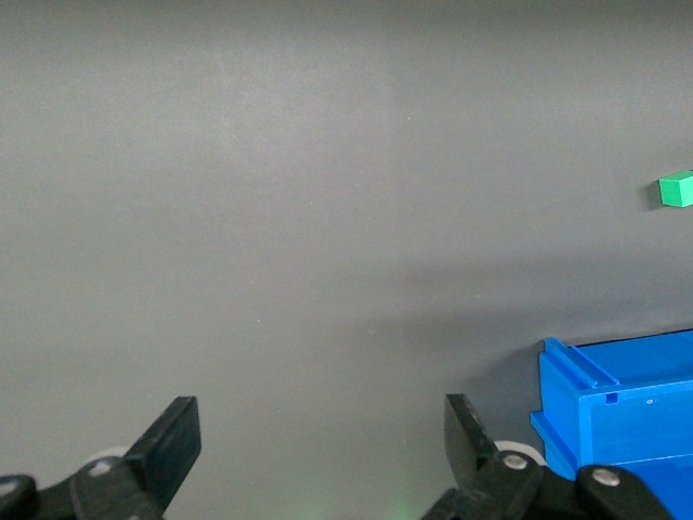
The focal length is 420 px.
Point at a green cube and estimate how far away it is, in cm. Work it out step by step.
Position in the image: (675, 186)
Opposite edges: (676, 173), (676, 206)
Apparent size = 206 - 173 = 33 px
Physical size ≈ 4.2 cm
Distance = focal length × physical size / apparent size = 420 × 4.2 / 33 = 53.5 cm
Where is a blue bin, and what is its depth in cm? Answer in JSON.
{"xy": [617, 398], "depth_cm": 45.5}
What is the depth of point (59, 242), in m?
0.574
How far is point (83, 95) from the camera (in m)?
0.531
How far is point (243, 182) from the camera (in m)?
0.554
